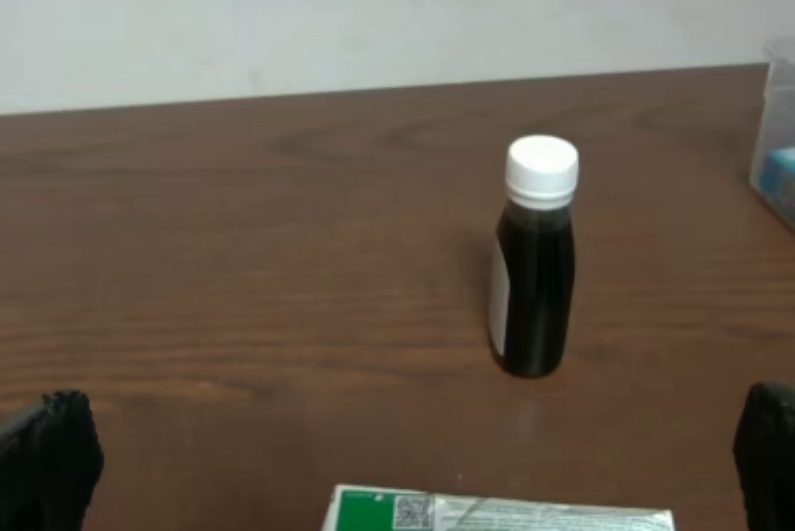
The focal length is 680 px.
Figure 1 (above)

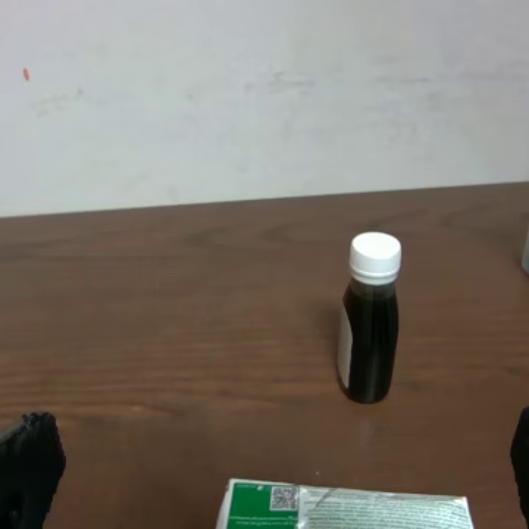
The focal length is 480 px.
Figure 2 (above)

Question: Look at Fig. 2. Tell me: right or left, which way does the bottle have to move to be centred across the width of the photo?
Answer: left

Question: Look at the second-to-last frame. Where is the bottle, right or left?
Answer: right

